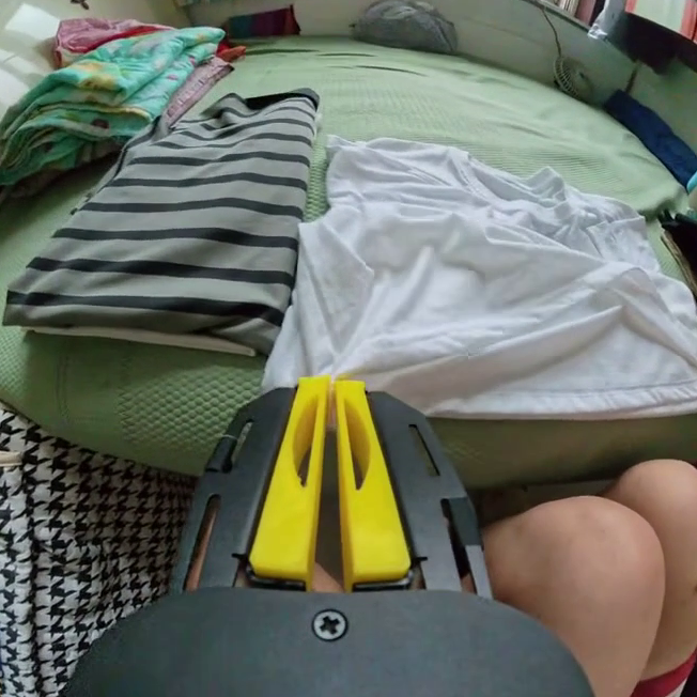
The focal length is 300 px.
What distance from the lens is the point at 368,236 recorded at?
24.8cm

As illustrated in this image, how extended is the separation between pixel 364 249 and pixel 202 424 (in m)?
0.19

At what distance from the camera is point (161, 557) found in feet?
1.05

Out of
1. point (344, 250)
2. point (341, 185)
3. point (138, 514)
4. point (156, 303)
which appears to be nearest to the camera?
point (156, 303)

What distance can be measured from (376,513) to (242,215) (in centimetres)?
24.2

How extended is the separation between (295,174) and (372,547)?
294mm

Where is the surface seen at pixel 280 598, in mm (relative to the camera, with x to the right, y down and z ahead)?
(-13, 47, 43)

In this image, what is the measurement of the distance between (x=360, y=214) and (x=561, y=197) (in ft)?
0.90

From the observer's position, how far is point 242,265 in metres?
0.22

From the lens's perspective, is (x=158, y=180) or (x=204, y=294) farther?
(x=158, y=180)

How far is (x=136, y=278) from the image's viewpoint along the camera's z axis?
0.20 meters

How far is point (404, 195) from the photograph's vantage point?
0.28 m

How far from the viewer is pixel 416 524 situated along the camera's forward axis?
2.58 inches

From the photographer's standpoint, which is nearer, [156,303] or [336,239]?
[156,303]

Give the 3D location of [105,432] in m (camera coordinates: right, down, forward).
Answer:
(-0.210, 0.064, 0.198)

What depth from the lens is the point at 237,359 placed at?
8.42 inches

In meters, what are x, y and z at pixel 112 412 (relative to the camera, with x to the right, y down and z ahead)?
(-0.195, 0.045, 0.196)

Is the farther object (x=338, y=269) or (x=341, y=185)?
(x=341, y=185)

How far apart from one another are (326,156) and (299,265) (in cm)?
16.2

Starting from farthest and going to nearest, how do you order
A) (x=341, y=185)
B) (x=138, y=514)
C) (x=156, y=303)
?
(x=138, y=514), (x=341, y=185), (x=156, y=303)

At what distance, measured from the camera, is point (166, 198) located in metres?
0.23

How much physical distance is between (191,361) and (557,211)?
41.5cm

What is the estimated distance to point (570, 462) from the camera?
21.9 centimetres
